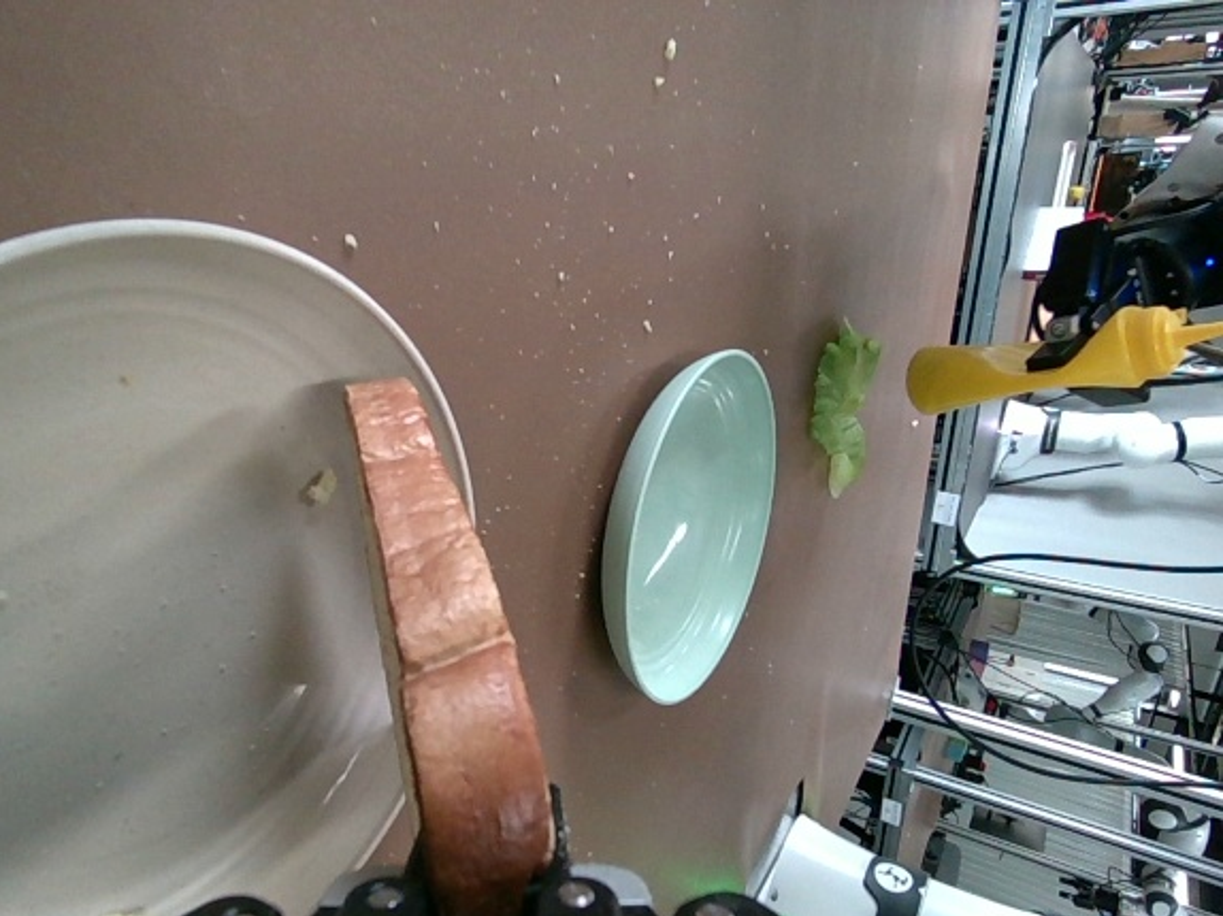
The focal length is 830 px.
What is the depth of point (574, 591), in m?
0.407
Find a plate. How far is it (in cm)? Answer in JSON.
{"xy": [75, 640], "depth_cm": 18.3}
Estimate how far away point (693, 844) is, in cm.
65.2
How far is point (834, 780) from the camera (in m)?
1.160
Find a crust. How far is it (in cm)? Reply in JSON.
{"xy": [446, 682], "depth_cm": 12.3}
